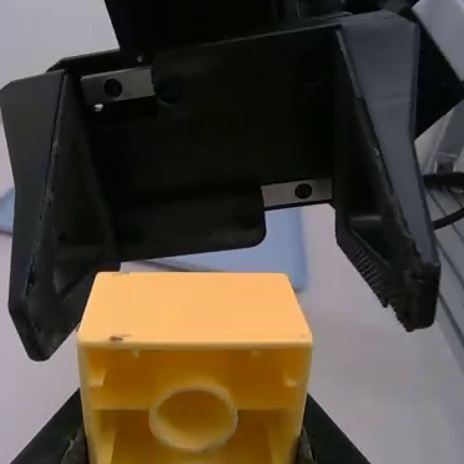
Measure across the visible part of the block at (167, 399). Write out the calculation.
Real size: about 3.1 cm
Edges: (81, 399), (304, 399)
Size in the image = 304 - 81 = 223 px
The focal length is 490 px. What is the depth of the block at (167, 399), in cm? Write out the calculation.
Depth = focal length * real size / size in the image = 490 * 3.1 / 223 = 6.8 cm
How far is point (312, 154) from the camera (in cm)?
15.0
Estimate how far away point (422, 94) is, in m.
0.23
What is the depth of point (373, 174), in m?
0.10
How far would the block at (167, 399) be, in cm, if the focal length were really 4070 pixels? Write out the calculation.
Depth = focal length * real size / size in the image = 4070 * 3.1 / 223 = 56.6 cm
